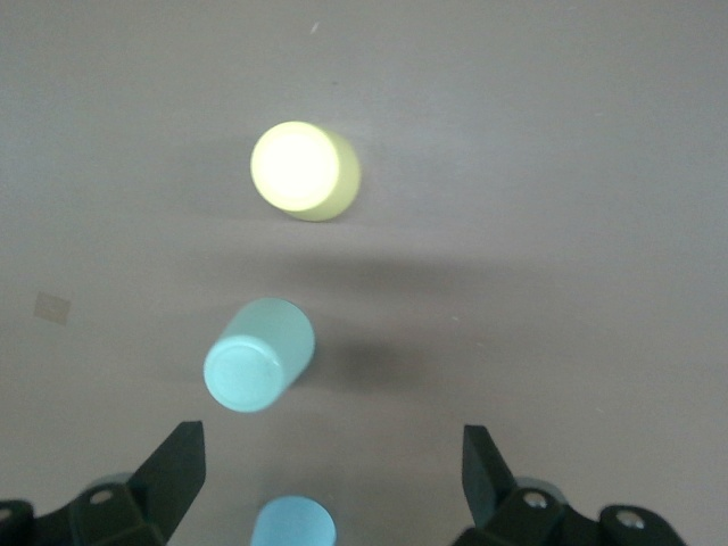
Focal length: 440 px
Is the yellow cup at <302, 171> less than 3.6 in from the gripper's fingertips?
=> no
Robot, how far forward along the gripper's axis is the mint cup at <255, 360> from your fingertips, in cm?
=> 13.1 cm
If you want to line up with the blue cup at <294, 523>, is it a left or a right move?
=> left
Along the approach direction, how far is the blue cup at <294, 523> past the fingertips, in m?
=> 0.192 m
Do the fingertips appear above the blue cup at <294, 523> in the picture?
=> yes
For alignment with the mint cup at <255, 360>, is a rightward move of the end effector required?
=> no
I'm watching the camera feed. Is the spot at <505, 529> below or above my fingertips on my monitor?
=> below
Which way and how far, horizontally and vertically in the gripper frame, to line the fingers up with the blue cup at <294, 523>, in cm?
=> left 5.0 cm, down 17.7 cm
